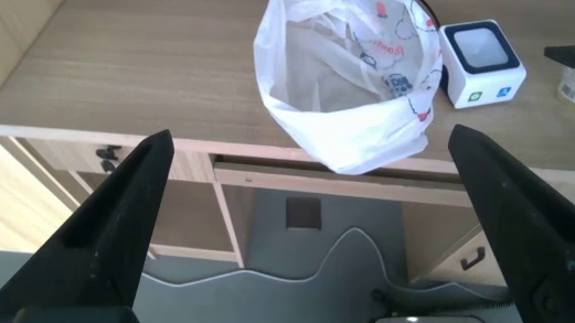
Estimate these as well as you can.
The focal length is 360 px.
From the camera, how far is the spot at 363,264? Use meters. 1.112 m
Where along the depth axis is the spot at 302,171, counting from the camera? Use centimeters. 58.2 cm
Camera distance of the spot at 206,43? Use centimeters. 59.4 cm
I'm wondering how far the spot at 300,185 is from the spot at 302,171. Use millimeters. 34 mm
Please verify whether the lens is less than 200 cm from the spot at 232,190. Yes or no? yes
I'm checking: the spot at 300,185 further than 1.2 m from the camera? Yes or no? no
